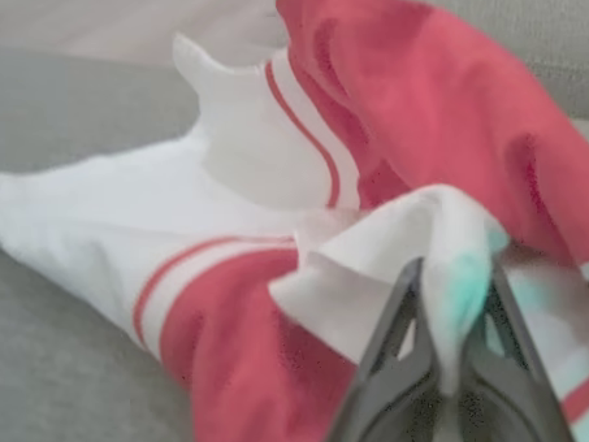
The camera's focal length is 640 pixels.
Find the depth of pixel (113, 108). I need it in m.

0.301 m

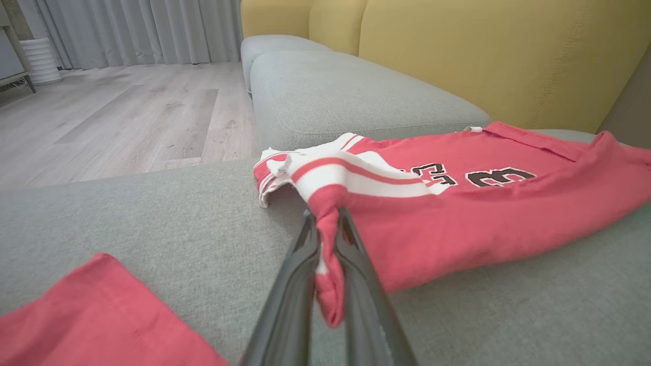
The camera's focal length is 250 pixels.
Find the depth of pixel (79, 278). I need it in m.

0.139 m

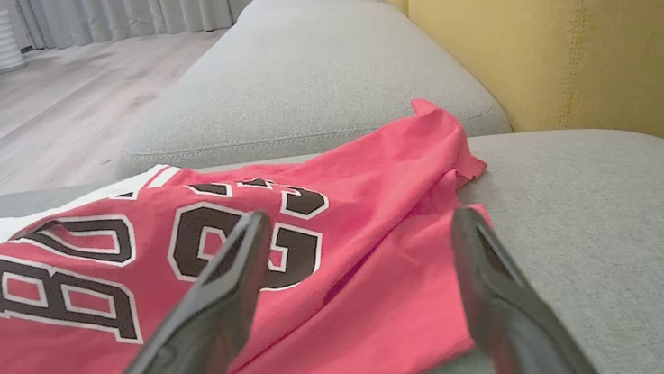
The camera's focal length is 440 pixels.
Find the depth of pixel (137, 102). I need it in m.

1.973 m

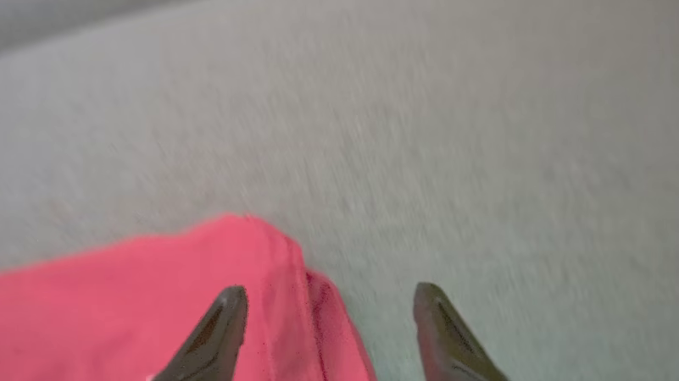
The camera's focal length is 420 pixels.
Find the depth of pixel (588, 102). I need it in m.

0.232 m

